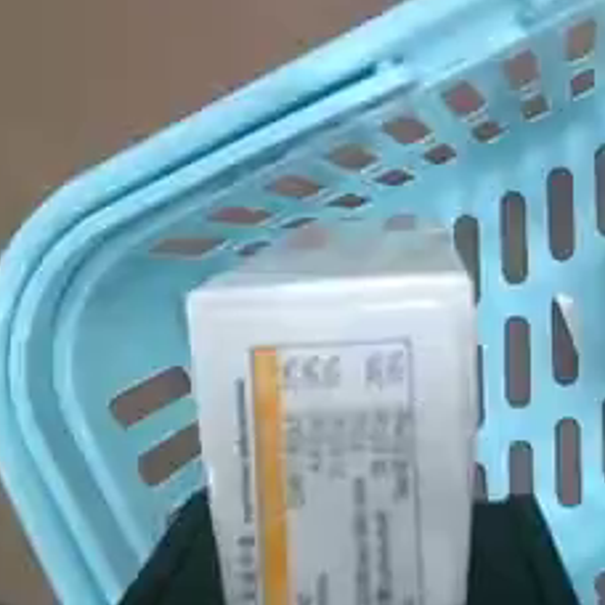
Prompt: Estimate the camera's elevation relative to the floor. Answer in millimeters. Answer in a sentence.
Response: It's 434 millimeters up.

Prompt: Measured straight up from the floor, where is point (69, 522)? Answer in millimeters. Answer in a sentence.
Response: It's 181 millimeters up.

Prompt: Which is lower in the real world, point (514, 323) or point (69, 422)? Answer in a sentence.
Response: It's point (514, 323).

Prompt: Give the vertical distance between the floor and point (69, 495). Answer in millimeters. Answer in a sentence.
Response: It's 180 millimeters up.

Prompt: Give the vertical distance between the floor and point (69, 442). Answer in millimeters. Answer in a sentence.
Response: It's 172 millimeters up.

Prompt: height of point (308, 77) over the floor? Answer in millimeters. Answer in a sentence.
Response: Its height is 182 millimeters.

